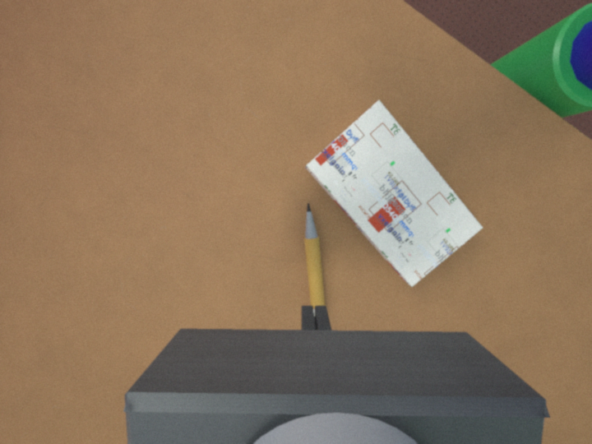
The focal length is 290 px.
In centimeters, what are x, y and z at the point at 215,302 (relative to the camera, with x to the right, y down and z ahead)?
(-8.3, 8.3, 29.4)

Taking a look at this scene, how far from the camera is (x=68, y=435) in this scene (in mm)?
309

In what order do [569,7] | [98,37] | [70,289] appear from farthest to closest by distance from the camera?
[569,7]
[70,289]
[98,37]

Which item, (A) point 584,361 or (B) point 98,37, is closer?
(B) point 98,37

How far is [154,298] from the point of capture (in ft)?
0.959

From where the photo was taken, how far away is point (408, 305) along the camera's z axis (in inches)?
11.70

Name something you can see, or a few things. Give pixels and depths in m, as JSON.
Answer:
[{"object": "marker", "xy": [313, 262], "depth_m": 0.276}, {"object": "box", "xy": [394, 195], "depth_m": 0.259}]

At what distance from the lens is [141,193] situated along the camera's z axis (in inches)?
11.01

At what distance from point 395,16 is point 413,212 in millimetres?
181

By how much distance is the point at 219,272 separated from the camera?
0.290 meters

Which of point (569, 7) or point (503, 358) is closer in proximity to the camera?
point (503, 358)

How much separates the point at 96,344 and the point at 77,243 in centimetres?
10.6

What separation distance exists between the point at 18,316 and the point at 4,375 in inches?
2.69

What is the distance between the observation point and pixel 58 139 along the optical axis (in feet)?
0.894

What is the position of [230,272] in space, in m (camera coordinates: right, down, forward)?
(-0.066, 0.051, 0.290)

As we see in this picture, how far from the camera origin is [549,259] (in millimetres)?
294

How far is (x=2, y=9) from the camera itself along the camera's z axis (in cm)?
25.9

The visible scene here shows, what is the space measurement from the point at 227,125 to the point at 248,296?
171 millimetres
